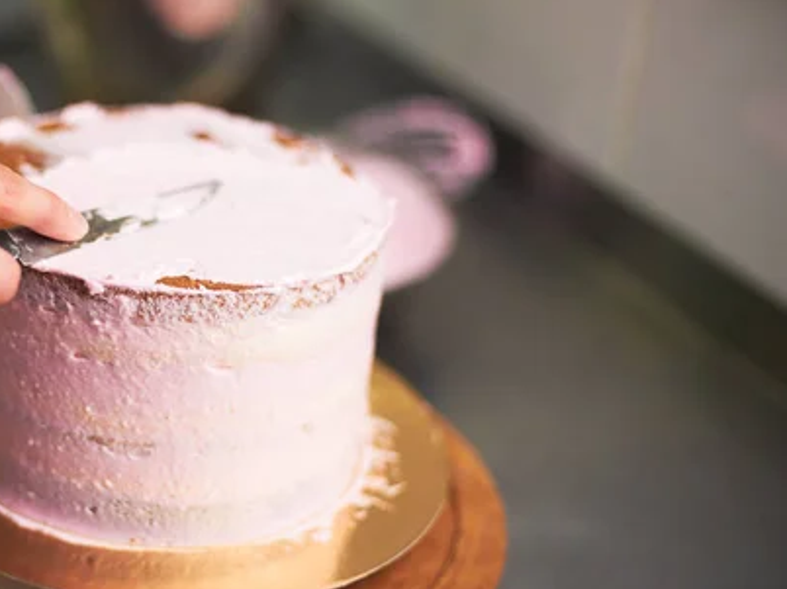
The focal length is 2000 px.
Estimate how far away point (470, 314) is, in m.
1.089
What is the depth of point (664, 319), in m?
1.086
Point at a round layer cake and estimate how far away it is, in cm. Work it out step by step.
Pixel: (179, 335)
Edges: (77, 535), (277, 128)
Span in the image = √((277 − 77)² + (535 − 128)²) = 453 px
True span ≈ 17.5 cm
Distance = focal length × true span ÷ span in the image = 2000 × 17.5 ÷ 453 = 77.3 cm
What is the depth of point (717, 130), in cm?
103.9
